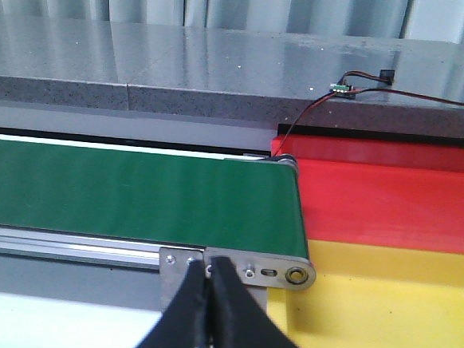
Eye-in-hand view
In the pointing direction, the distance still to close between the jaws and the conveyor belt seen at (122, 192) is 23 centimetres.
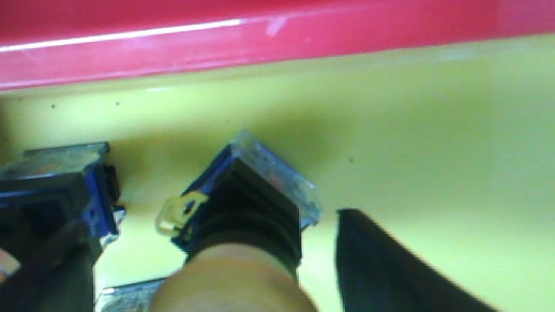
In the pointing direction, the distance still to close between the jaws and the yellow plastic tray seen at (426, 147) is 6 centimetres.
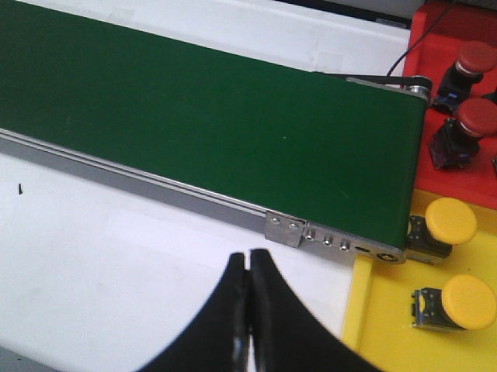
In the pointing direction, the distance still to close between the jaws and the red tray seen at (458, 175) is 27 centimetres.
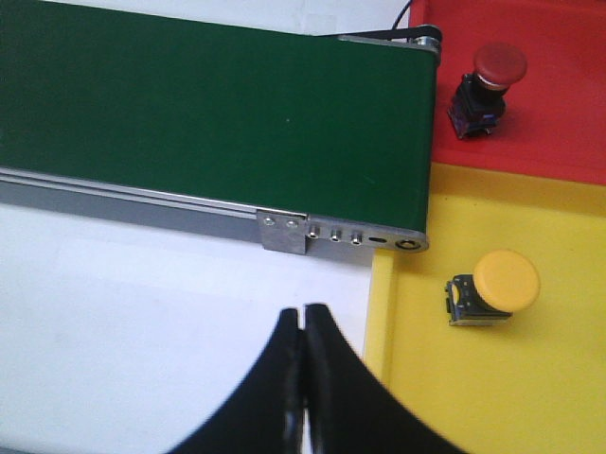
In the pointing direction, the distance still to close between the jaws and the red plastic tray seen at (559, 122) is 32 centimetres.
